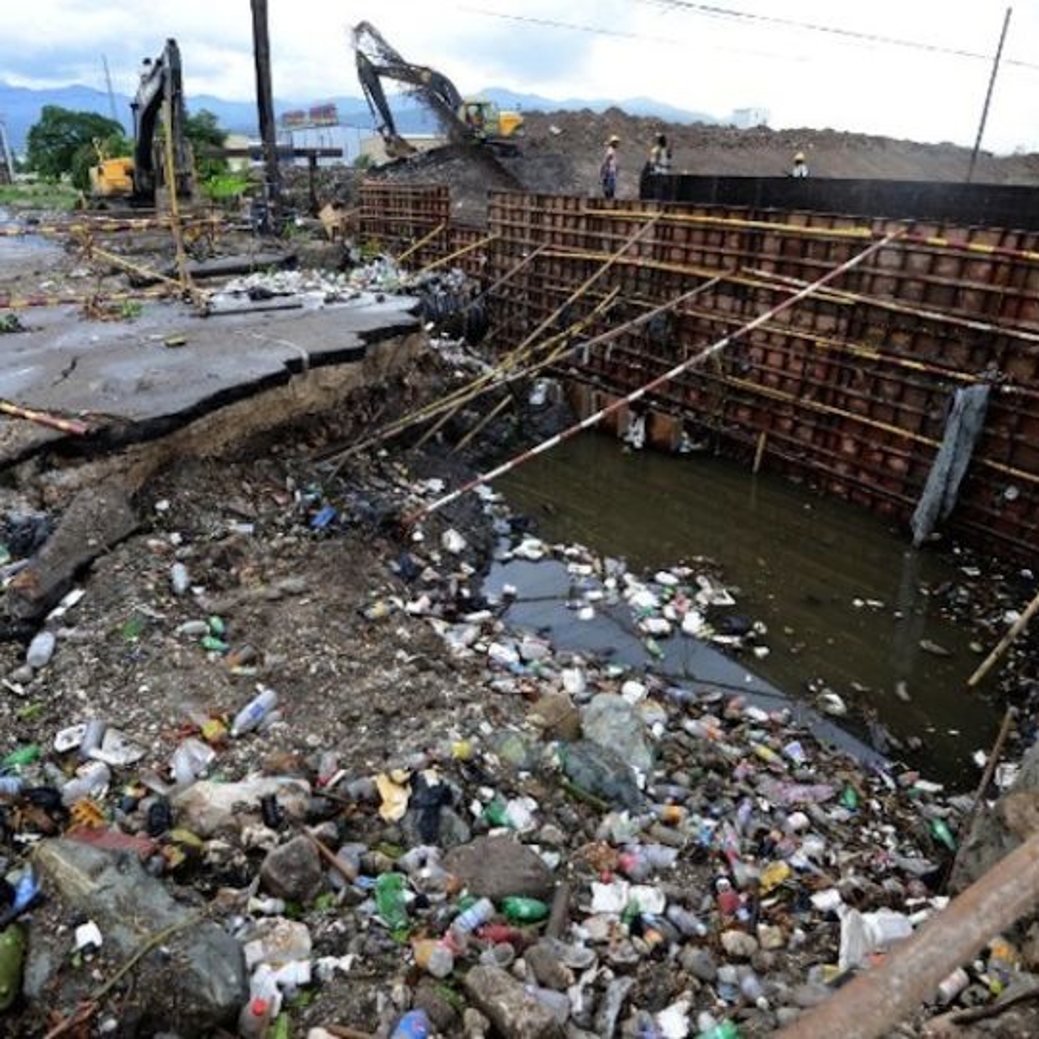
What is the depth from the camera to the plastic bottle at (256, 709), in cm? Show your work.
Edges: (275, 691), (231, 736)
Physical size parallel to the image plane ≈ 34.0 cm
Apparent size = sqrt((275 - 231)^2 + (736 - 691)^2) = 63 px
Focal length ≈ 780 px
Depth = focal length * physical size / apparent size = 780 * 34.0 / 63 = 421.0 cm
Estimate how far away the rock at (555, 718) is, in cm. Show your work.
Edges: (529, 715), (580, 715)
Physical size parallel to the image plane ≈ 29.9 cm
Apparent size = 580 - 529 = 51 px
Depth = focal length * physical size / apparent size = 780 * 29.9 / 51 = 457.3 cm
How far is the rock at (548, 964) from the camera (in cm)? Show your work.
Edges: (548, 939), (548, 988)
Physical size parallel to the image plane ≈ 18.4 cm
Apparent size = 988 - 939 = 49 px
Depth = focal length * physical size / apparent size = 780 * 18.4 / 49 = 292.9 cm
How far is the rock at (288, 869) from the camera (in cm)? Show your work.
Edges: (296, 835), (296, 902)
Physical size parallel to the image plane ≈ 27.1 cm
Apparent size = 902 - 835 = 67 px
Depth = focal length * physical size / apparent size = 780 * 27.1 / 67 = 315.5 cm
